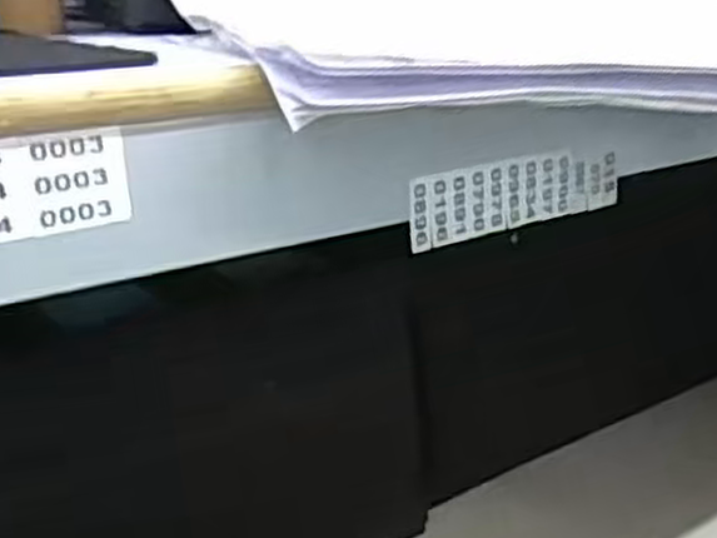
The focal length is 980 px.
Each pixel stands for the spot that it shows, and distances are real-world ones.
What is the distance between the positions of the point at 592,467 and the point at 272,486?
265 mm

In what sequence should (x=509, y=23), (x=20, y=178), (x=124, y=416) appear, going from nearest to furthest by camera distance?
(x=20, y=178) < (x=509, y=23) < (x=124, y=416)

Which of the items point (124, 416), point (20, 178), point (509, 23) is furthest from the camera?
point (124, 416)

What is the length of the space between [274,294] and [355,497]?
7.29 inches

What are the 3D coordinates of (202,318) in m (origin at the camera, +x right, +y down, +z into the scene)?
(-0.126, 0.040, 0.820)

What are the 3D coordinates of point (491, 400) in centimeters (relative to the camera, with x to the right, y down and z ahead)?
(10.6, 10.4, 77.0)

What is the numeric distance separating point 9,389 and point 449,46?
43.2 cm

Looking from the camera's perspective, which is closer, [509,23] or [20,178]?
[20,178]

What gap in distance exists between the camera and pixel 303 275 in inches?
33.50

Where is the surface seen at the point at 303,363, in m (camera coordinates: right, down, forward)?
(-0.045, 0.081, 0.848)

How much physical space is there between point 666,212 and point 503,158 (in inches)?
23.07

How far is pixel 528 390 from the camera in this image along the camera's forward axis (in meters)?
0.80

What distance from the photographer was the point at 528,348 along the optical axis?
0.81m

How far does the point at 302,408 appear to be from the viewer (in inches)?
33.09

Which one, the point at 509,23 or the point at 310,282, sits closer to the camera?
the point at 509,23

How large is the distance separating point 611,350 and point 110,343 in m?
0.44

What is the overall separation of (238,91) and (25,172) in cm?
7.1

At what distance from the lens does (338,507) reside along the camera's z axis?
830 millimetres

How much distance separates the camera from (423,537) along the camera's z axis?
708mm

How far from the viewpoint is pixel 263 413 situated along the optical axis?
83.2cm

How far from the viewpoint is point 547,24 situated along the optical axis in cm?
48.1

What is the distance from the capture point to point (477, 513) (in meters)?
0.73
